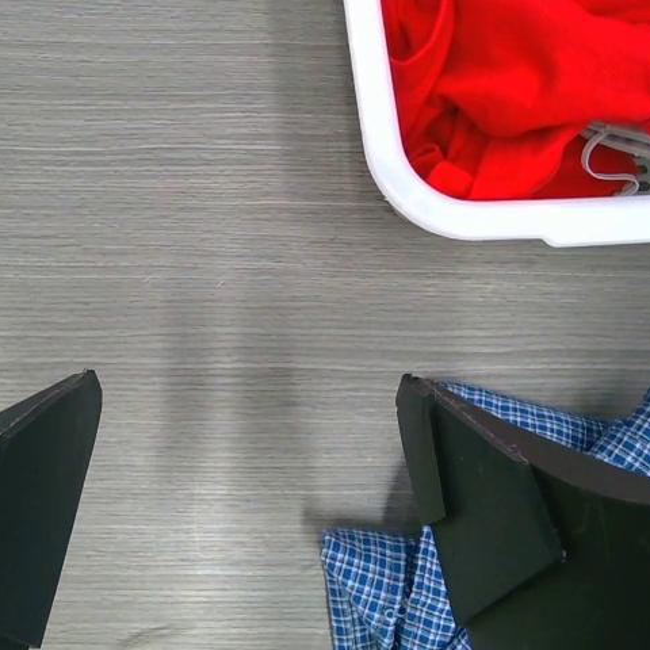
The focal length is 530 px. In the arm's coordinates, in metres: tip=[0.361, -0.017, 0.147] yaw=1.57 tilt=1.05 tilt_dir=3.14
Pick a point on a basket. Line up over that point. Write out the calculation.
Basket: at (393, 149)
Spot straight below the gripper: (249, 403)
Gap right in the image ≈ 0.050 m
Gap up in the image ≈ 0.086 m
Image right, in the arm's axes = (cos(yaw), sin(yaw)) = (cos(1.57), sin(1.57)) = (0.001, 1.000)
Image up, in the arm's axes = (-sin(yaw), cos(yaw)) = (-1.000, 0.001)
Move = gap right × image right + gap up × image up = 0.050 × (0.001, 1.000) + 0.086 × (-1.000, 0.001) = (-0.086, 0.050) m
New position = tip + move = (0.361, -0.017) + (-0.086, 0.050) = (0.275, 0.033) m
Distance to move = √((-0.086)² + 0.050²) = 0.099 m
Already lined up (within 0.02 m)? 0.099 ≥ 0.02, so no
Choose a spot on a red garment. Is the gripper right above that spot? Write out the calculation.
Red garment: at (528, 68)
Spot straight below the gripper: (249, 403)
Gap right in the image ≈ 0.102 m
Gap up in the image ≈ 0.120 m
Image right, in the arm's axes = (cos(yaw), sin(yaw)) = (cos(1.57), sin(1.57)) = (0.001, 1.000)
Image up, in the arm's axes = (-sin(yaw), cos(yaw)) = (-1.000, 0.001)
Move = gap right × image right + gap up × image up = 0.102 × (0.001, 1.000) + 0.120 × (-1.000, 0.001) = (-0.120, 0.102) m
New position = tip + move = (0.361, -0.017) + (-0.120, 0.102) = (0.241, 0.085) m
Distance to move = √((-0.120)² + 0.102²) = 0.157 m
Lined up (within 0.02 m)? 0.157 ≥ 0.02, so no
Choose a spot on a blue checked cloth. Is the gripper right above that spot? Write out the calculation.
Blue checked cloth: at (393, 582)
Spot straight below the gripper: (249, 403)
Gap right in the image ≈ 0.065 m
Gap up in the image ≈ -0.079 m
Image right, in the arm's axes = (cos(yaw), sin(yaw)) = (cos(1.57), sin(1.57)) = (0.001, 1.000)
Image up, in the arm's axes = (-sin(yaw), cos(yaw)) = (-1.000, 0.001)
Move = gap right × image right + gap up × image up = 0.065 × (0.001, 1.000) + (-0.079) × (-1.000, 0.001) = (0.079, 0.065) m
New position = tip + move = (0.361, -0.017) + (0.079, 0.065) = (0.440, 0.048) m
Distance to move = √(0.079² + 0.065²) = 0.102 m
Lined up (within 0.02 m)? 0.102 ≥ 0.02, so no
